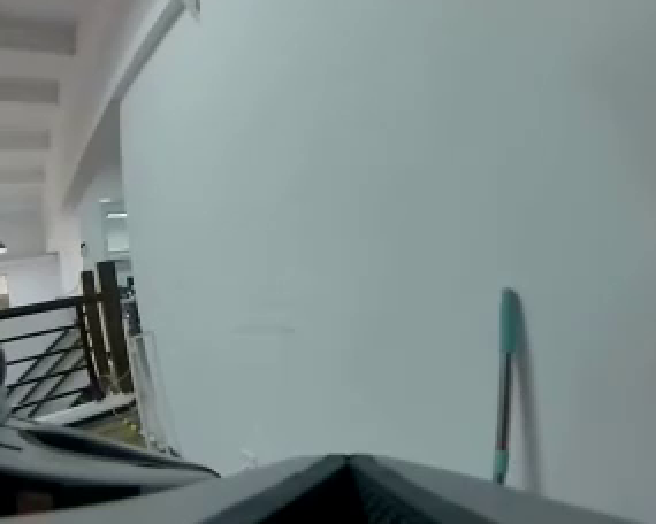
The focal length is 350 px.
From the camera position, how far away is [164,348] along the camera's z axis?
1.520 meters

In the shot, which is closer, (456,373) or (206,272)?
(456,373)

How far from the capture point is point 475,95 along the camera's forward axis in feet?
1.562

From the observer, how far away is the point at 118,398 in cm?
255.0

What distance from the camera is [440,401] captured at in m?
0.565

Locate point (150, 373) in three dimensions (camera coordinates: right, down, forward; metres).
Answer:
(-0.967, 0.597, 1.739)

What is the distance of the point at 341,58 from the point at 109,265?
258.4 cm

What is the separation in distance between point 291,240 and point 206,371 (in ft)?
2.340

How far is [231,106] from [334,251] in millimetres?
559

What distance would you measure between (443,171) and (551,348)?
31.7 cm

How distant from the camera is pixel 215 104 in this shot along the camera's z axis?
0.997m

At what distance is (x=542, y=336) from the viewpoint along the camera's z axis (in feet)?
1.442

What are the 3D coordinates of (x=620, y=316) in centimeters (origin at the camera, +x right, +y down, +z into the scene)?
(38.0, 6.8, 36.3)

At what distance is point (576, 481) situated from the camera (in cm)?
39.9

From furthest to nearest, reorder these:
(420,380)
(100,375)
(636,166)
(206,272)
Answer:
(100,375) > (206,272) > (420,380) > (636,166)

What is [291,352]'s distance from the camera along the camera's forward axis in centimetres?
84.8

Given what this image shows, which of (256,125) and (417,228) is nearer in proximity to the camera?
(417,228)

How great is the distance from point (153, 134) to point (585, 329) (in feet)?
5.246

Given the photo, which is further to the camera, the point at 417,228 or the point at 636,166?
the point at 417,228

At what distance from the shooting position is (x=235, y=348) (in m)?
1.041

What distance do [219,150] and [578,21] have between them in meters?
0.918

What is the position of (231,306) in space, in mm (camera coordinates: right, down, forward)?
(-292, 134, 1027)

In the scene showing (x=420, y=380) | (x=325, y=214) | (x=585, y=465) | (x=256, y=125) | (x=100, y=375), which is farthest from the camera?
(x=100, y=375)
